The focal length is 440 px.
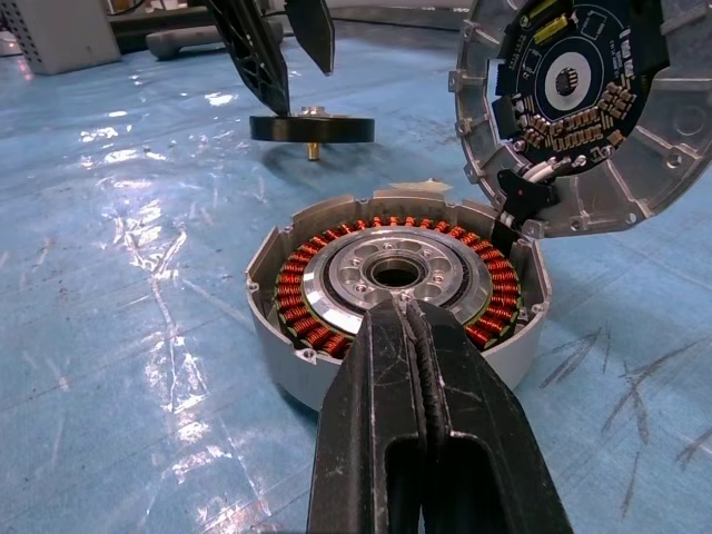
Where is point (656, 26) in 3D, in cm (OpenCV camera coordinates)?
(7.2, -5.7, 10.3)

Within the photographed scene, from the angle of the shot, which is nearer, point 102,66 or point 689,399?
point 689,399

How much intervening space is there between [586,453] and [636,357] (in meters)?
0.043

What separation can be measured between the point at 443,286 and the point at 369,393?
7.0 cm

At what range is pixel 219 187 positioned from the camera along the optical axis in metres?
0.268

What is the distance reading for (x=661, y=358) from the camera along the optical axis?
13.7 cm

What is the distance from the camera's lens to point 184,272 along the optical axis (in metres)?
0.193

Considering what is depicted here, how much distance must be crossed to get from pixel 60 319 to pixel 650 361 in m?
0.210

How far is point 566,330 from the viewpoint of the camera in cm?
15.1

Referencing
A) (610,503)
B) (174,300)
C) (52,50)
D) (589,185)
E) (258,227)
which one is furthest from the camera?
(52,50)

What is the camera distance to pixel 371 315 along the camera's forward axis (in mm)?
87

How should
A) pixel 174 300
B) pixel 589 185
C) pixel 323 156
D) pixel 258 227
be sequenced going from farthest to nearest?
pixel 323 156
pixel 258 227
pixel 174 300
pixel 589 185

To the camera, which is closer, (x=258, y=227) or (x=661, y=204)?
(x=661, y=204)

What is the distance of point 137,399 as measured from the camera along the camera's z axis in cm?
13.4

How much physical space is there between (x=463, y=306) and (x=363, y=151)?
202 millimetres

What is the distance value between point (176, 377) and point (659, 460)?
0.139m

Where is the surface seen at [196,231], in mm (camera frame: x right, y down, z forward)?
(-79, -19, 223)

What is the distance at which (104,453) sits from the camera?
120mm

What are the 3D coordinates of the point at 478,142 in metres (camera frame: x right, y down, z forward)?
(0.046, -0.046, 0.158)

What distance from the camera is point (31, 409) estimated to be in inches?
5.24

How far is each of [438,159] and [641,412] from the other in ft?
0.645

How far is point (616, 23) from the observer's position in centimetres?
11.1

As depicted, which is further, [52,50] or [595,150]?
[52,50]
